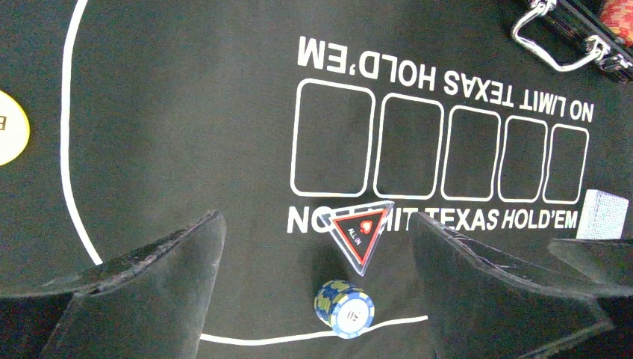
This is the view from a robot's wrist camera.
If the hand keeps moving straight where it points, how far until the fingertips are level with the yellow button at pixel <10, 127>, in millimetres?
The yellow button at pixel <10, 127> is 64 millimetres ahead.
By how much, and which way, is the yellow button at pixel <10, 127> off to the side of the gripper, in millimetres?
From here, 180 millimetres left.
